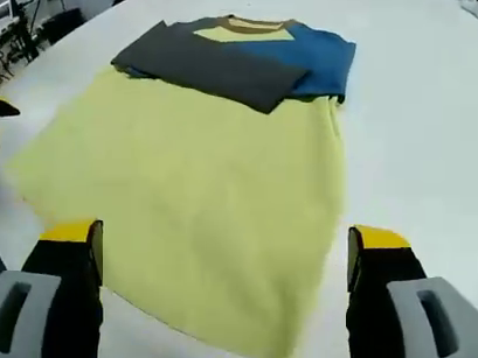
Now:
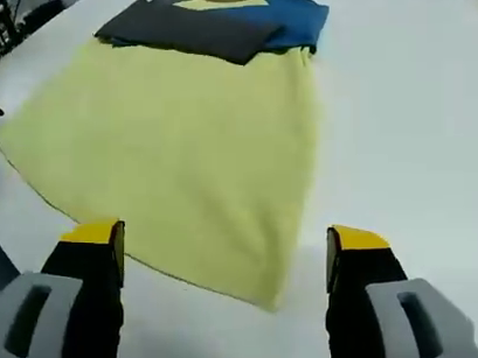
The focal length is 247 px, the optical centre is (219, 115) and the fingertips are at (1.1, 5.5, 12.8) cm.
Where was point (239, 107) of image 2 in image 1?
[261, 165]
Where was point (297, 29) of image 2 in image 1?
[325, 75]
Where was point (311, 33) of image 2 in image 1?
[339, 79]
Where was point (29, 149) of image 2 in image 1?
[40, 182]
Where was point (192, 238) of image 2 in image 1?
[200, 297]
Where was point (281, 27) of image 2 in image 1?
[308, 72]
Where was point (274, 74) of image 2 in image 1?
[299, 124]
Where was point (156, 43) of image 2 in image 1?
[175, 79]
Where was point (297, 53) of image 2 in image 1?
[324, 101]
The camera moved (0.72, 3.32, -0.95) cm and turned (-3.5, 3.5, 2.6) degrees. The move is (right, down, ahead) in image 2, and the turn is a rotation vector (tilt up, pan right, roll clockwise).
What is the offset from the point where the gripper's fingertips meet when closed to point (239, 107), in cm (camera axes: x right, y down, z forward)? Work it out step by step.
Match in image 1: (261, 165)
Lens distortion: small
Without the rotation = (261, 165) rotated by (3.5, -3.5, -2.6) degrees = (247, 148)
Disparity in y = 148 - 107 = 41 px
Pixels from centre = 148 - 115 = 33 px
Depth = (focal length * move down - pixels from centre * move ahead) / disparity = (247 * 3.32 - 33 * (-0.95)) / 41 = (820.04 - (-31.35)) / 41 = 851.39 / 41 = 20.8 cm
Right of the camera = (x - centre x) * depth / focal length = (239 - 219) * 20.8 / 247 = 1.7 cm
Down from the camera = (y - centre y) * depth / focal length = (107 - 115) * 20.8 / 247 = -0.7 cm
From the fingertips = (right, down, depth) - fingertips = (1.7, -0.7, 20.8) - (1.1, 5.5, 12.8) = (0.6, -6.2, 8.0) cm
Between the fingers? no
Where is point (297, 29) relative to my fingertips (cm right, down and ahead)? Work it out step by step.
Match in image 1: (325, 75)
Lens distortion: too large to triangulate
Depth by eye ~ 27.8 cm
Right of the camera ~ 9.5 cm
Down from the camera ~ -10.5 cm
From the fingertips = (right, down, depth) - fingertips = (9.5, -10.5, 27.8) - (1.1, 5.5, 12.8) = (8.4, -16.0, 15.0) cm
Between the fingers? no
